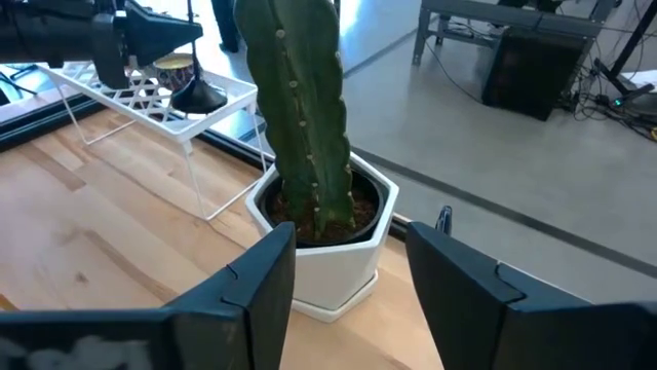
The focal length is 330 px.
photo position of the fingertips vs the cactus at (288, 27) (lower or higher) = lower
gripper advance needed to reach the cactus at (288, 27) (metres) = 0.13
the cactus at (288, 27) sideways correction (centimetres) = left 3
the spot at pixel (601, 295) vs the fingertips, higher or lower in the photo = lower
